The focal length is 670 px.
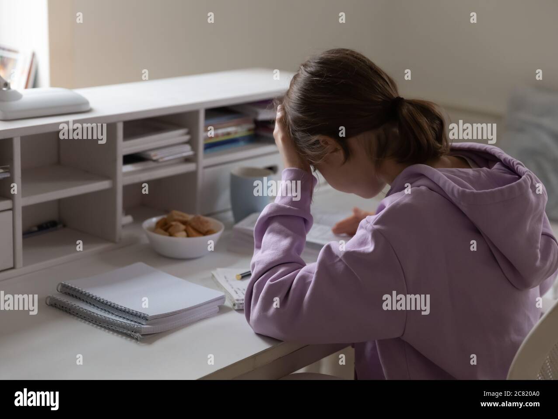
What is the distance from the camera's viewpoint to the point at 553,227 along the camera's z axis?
81.5 inches

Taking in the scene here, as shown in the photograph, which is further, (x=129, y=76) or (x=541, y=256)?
(x=129, y=76)

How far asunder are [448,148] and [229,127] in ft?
2.72

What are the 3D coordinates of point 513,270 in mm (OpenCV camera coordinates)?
(363, 95, 1042)

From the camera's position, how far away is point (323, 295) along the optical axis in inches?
40.1

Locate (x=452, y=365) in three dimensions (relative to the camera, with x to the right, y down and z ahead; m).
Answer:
(0.26, 0.24, 1.02)

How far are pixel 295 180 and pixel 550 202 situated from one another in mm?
1224

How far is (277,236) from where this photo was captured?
116 cm

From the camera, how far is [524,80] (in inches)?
94.0

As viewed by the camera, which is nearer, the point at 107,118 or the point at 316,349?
the point at 316,349

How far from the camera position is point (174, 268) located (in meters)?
1.45

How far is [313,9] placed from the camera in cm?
276

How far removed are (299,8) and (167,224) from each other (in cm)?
154

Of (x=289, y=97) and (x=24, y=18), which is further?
(x=24, y=18)

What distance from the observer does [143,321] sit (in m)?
1.14

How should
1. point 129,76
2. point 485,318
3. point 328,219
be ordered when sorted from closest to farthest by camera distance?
point 485,318
point 328,219
point 129,76

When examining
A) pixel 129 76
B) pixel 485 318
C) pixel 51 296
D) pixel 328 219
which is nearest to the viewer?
pixel 485 318

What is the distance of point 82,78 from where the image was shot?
9.51ft

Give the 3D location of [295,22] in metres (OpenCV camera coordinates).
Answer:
(0.07, -0.77, 2.78)

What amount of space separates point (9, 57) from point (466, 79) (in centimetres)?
202

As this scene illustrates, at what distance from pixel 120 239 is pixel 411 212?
0.81 m

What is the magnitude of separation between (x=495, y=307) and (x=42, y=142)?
1.10 metres

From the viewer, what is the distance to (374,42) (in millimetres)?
2798
